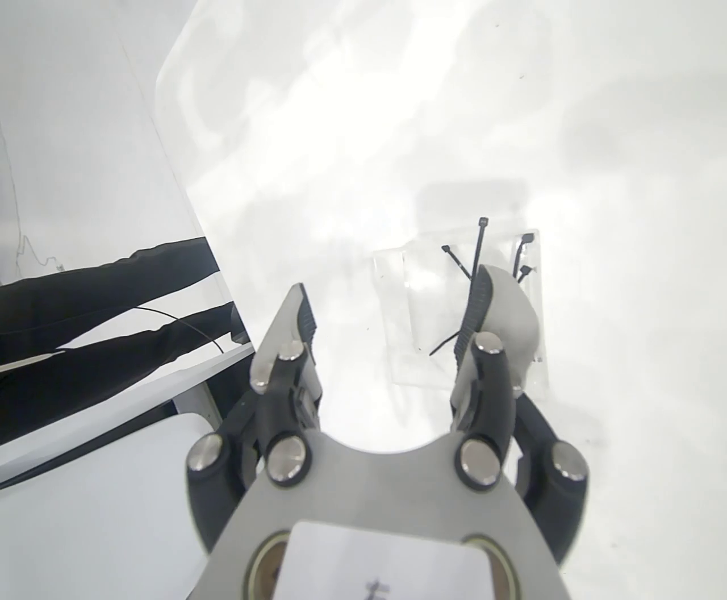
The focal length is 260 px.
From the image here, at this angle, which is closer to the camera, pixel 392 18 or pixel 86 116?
pixel 392 18

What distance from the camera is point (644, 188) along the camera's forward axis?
5.17 inches

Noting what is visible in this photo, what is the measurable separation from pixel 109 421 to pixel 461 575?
1.325 feet

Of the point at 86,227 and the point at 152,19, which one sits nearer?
the point at 152,19

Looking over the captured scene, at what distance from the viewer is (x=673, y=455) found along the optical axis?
146mm

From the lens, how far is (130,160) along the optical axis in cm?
152.8

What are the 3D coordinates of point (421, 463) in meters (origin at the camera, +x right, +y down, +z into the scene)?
(0.008, 0.041, 0.056)

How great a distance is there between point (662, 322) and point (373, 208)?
0.188m

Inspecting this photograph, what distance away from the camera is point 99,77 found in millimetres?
1508

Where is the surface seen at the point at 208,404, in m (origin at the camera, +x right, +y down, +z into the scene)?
(-0.427, 0.297, 0.610)

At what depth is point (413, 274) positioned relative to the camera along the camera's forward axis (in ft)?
0.634

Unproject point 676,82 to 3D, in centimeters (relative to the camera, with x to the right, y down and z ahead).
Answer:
(13.9, -9.5, 12.0)

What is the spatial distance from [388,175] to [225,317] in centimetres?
105.3

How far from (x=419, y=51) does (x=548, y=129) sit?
0.096m

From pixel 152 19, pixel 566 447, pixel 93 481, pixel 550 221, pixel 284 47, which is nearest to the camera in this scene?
pixel 566 447

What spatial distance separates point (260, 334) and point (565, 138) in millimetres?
314

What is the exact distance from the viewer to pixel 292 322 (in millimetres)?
105

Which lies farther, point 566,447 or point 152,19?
point 152,19

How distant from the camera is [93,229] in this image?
1.855 metres

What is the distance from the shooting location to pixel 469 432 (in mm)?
62

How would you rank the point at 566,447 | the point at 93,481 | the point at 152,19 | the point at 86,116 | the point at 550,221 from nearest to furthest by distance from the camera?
1. the point at 566,447
2. the point at 550,221
3. the point at 93,481
4. the point at 152,19
5. the point at 86,116

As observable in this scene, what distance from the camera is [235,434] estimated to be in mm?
73

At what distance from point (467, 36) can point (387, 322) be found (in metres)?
0.196
